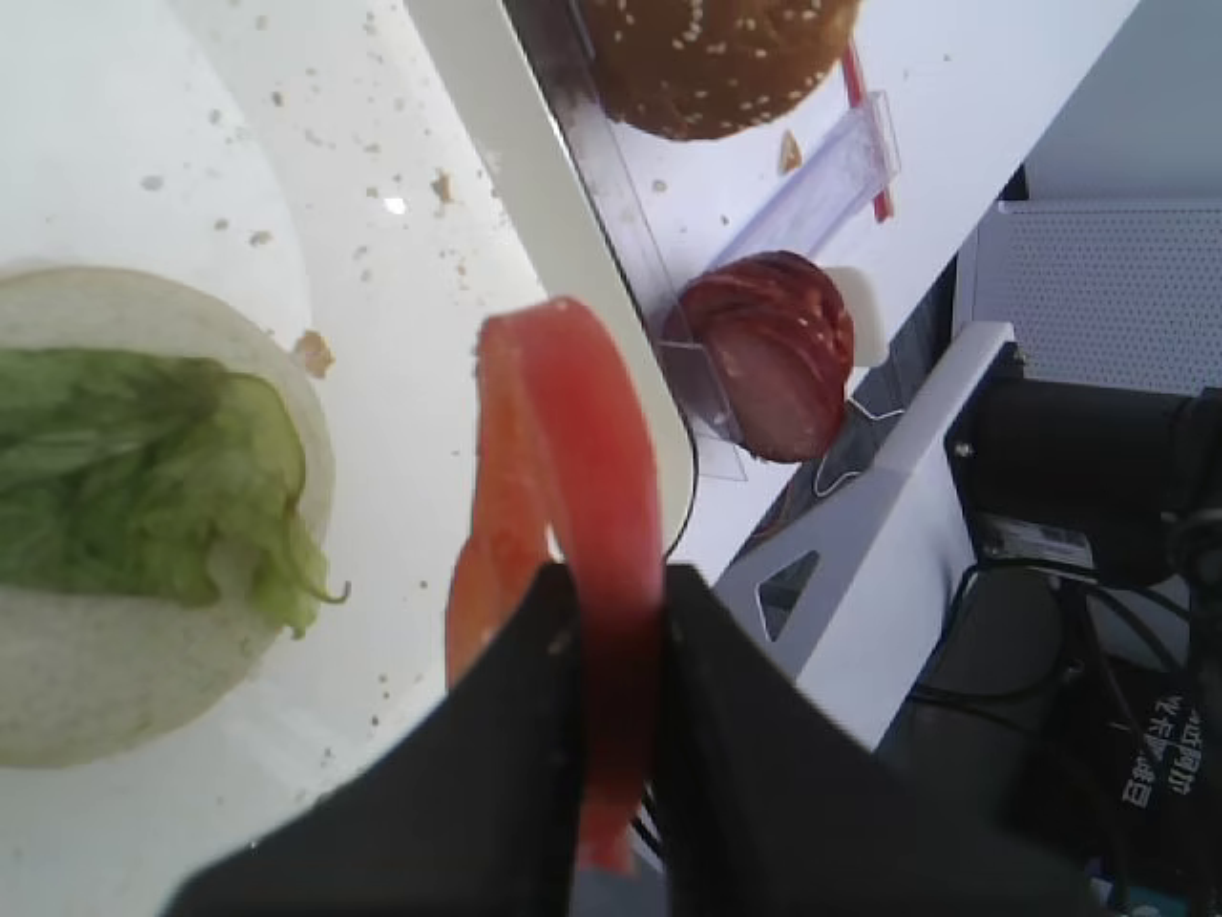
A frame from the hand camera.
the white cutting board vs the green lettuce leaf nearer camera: green lettuce leaf
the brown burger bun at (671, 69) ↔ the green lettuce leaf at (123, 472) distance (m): 0.150
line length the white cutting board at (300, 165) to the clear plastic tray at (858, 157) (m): 0.251
